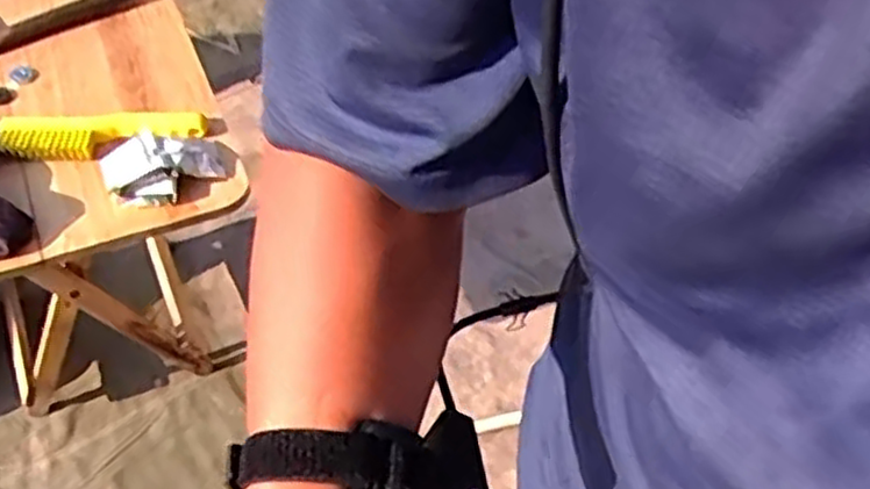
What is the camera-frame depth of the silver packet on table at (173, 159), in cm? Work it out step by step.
Edge pixels: (98, 165), (236, 165)
Actual span across the line of sight: about 15.9 cm
Apparent span = 236 - 98 = 138 px
Focal length: about 850 px
Distance = focal length * actual span / apparent span = 850 * 15.9 / 138 = 97.9 cm
